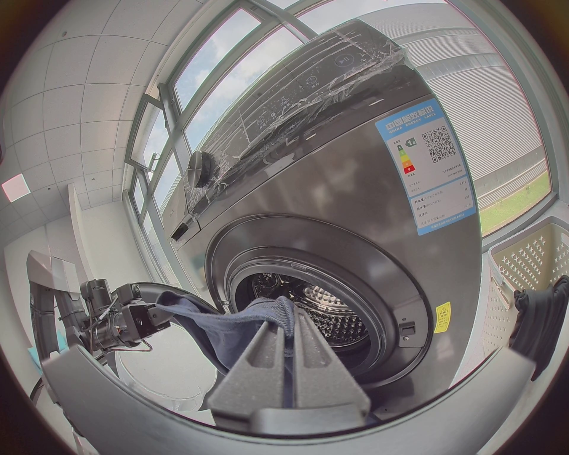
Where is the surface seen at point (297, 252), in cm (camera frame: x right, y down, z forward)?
(1.7, 3.3, 19.8)

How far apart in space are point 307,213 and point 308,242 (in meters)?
0.04

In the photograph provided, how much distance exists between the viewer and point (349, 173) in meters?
0.13

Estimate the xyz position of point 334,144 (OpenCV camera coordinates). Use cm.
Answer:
(4.6, -7.6, 12.8)

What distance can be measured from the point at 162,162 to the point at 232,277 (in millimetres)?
2283

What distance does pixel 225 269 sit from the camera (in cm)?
29.5

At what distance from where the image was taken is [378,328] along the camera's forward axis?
168 millimetres

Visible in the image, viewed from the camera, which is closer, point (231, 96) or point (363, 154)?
point (363, 154)

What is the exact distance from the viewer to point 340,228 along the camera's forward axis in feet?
0.51

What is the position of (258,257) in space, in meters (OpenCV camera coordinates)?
(-0.041, 0.048, 0.236)

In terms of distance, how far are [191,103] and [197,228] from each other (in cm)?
169.8

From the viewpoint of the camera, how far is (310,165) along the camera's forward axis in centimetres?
14.6

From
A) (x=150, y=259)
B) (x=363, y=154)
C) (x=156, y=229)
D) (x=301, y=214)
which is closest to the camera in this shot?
(x=363, y=154)

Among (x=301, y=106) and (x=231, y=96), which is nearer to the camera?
(x=301, y=106)

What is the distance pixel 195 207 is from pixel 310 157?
217 millimetres

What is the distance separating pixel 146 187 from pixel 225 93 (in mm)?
2298

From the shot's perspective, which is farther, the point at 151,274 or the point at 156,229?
the point at 151,274

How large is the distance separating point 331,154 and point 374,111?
0.186 feet

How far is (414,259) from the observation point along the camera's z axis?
124 millimetres

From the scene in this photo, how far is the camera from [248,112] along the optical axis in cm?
15.7

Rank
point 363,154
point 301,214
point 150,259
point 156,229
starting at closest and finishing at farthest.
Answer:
point 363,154
point 301,214
point 156,229
point 150,259

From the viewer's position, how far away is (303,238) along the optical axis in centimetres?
18.5

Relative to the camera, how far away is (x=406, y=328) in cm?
14.8
